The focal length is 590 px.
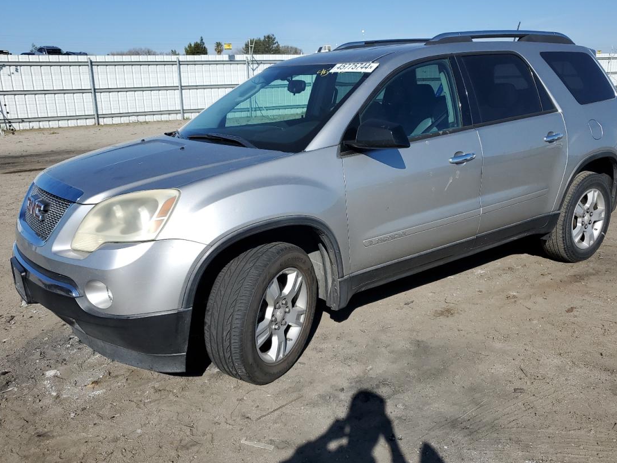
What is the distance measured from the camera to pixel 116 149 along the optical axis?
3.98 metres

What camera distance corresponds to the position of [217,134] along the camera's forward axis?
407 cm

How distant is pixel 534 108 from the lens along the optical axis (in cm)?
461

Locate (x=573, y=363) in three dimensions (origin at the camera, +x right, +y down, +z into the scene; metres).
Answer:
(1.63, 0.81, 3.59)

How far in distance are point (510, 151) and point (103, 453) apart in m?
3.33

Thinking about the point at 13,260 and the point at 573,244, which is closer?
the point at 13,260

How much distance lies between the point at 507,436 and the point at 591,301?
2070 mm

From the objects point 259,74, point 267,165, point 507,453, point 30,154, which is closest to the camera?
point 507,453

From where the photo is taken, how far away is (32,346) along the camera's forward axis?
3989mm

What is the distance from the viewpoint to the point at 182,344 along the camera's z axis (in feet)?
10.1

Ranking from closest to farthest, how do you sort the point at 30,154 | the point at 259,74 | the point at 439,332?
the point at 439,332 < the point at 259,74 < the point at 30,154

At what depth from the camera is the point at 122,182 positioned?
10.5ft

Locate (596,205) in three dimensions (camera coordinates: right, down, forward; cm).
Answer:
(262, -24, 530)

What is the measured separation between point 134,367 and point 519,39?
3984mm

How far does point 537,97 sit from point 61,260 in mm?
3690

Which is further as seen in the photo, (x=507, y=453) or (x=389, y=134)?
(x=389, y=134)

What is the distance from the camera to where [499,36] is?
15.9 feet

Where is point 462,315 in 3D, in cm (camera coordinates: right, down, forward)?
(114, 62, 433)

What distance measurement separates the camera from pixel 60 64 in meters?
19.9

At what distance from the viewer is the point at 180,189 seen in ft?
9.89

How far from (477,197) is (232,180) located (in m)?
1.94

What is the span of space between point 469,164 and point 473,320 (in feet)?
3.69

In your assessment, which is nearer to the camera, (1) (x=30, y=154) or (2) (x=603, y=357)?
(2) (x=603, y=357)
